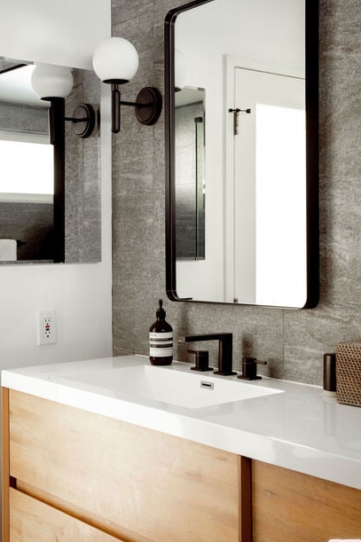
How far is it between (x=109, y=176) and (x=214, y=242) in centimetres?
59

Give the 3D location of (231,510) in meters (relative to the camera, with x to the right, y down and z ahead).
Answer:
(0.10, 0.45, 1.34)

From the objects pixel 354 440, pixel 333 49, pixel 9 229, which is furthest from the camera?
pixel 9 229

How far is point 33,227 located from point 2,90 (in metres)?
0.43

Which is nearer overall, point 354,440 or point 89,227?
point 354,440

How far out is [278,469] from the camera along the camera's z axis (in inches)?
49.8

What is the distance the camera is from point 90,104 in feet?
7.80

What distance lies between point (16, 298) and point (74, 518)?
2.42ft

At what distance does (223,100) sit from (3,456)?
3.95 ft

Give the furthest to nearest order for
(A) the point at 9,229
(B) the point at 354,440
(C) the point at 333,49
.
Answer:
1. (A) the point at 9,229
2. (C) the point at 333,49
3. (B) the point at 354,440

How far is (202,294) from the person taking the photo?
2090 mm

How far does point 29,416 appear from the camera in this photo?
196 cm

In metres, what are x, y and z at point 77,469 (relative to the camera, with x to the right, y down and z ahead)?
(-0.26, 0.50, 1.77)

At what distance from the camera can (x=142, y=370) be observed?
213 centimetres

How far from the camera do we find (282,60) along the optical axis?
1800mm

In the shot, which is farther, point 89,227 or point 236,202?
point 89,227

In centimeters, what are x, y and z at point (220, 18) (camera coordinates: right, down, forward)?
(11, -72, 201)

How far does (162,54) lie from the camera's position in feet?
7.44

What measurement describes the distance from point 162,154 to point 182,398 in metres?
0.78

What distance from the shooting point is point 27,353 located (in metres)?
2.25

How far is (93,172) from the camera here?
2402mm

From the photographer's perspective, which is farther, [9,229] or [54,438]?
[9,229]
